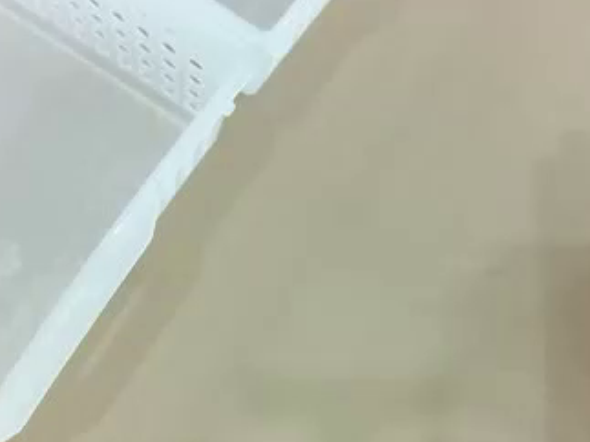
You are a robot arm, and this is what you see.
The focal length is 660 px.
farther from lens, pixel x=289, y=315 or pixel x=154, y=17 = Pixel x=289, y=315.
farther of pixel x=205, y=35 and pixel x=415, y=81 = Pixel x=415, y=81.
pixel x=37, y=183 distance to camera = 0.268 meters.
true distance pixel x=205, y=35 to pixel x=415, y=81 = 0.117 meters.
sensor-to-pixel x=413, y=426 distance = 0.268 meters.
